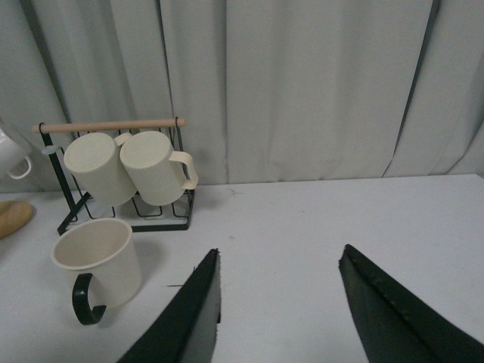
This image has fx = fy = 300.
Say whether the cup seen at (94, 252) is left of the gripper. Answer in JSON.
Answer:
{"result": true}
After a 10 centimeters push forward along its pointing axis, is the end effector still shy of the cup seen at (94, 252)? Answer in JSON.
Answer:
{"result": true}
